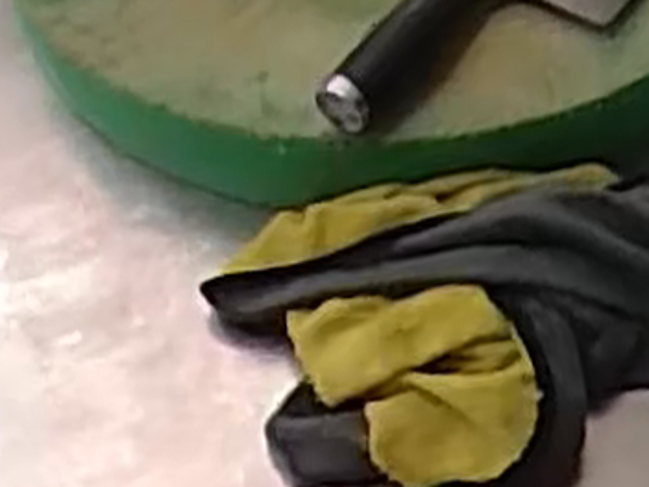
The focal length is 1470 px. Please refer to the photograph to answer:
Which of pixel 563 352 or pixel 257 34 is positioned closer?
pixel 563 352

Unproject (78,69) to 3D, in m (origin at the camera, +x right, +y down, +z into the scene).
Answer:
(-0.120, -0.085, 0.713)

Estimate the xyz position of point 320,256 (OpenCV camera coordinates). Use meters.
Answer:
(-0.002, 0.006, 0.663)

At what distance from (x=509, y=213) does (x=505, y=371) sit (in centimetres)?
7.0

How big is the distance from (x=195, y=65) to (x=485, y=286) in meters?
0.183

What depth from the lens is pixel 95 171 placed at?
2.373 feet

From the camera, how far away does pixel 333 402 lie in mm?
616

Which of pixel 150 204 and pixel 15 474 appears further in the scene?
pixel 150 204

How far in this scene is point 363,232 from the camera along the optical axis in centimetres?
66.8

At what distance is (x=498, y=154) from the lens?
0.660 meters

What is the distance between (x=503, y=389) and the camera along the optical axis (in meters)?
0.594

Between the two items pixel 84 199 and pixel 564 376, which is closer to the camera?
pixel 564 376

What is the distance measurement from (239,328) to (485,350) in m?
0.115

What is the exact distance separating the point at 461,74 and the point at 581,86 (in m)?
0.056

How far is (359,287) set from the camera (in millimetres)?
634

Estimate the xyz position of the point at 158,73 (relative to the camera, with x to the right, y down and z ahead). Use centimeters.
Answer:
(-7.9, -8.1, 69.9)

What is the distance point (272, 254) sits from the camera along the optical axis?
26.07 inches

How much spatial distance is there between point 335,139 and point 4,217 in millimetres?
177

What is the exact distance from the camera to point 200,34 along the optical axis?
27.62 inches

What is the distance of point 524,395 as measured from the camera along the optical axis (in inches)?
23.14

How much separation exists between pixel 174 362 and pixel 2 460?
0.084 m
